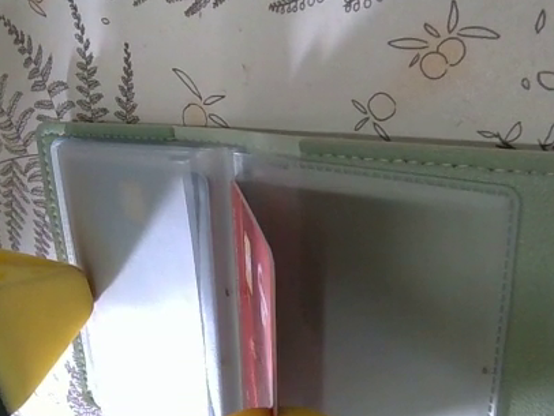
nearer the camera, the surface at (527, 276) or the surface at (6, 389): The surface at (527, 276)
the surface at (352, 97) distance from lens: 11.0 cm
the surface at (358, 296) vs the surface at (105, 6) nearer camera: The surface at (358, 296)
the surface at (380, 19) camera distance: 10.3 cm
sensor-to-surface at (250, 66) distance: 12.4 cm
